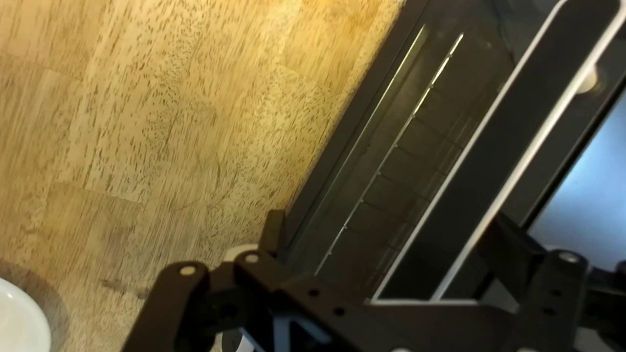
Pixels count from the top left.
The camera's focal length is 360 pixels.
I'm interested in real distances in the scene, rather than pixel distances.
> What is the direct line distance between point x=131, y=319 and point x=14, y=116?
approx. 0.201m
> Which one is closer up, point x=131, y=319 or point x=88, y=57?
point x=88, y=57
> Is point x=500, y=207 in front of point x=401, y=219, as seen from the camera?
yes
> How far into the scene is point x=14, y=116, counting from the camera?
approx. 0.258m
